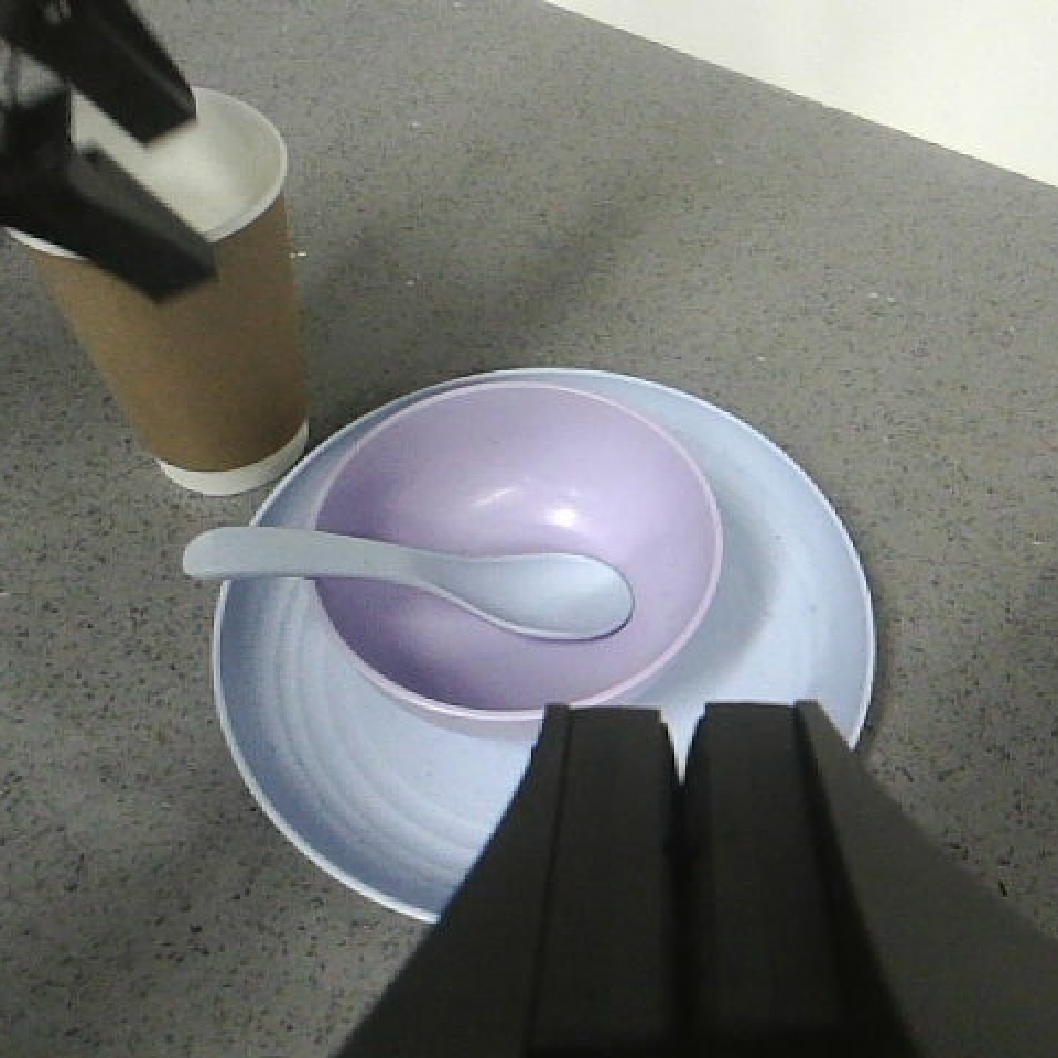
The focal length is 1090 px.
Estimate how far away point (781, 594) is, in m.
0.411
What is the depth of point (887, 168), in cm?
61.3
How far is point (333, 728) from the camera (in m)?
0.366
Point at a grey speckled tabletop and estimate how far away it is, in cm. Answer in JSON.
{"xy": [1034, 441], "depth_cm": 49.1}
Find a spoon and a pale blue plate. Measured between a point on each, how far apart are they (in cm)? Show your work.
Spoon: pixel (419, 578), depth ≈ 35.5 cm
Pale blue plate: pixel (792, 598), depth ≈ 40.9 cm
Gap in the image plane ≈ 12.6 cm
Depth gap = 40.9 - 35.5 = 5.4 cm
Total distance = √(gap in the image plane² + depth gap²) = √(12.6² + 5.4²) = 13.7 cm
